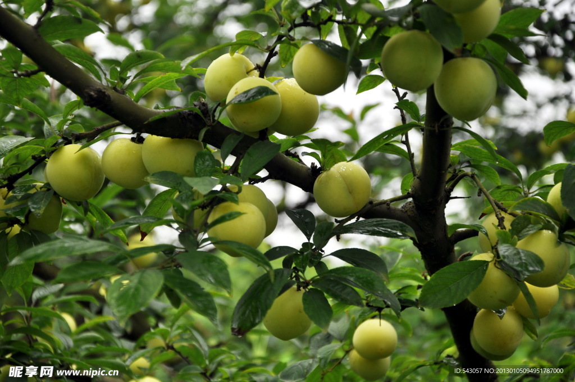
- length estimate for the green leaf seen at (x=64, y=249): 7.3 centimetres
- viewer distance to the green leaf seen at (x=64, y=249): 48.5 centimetres
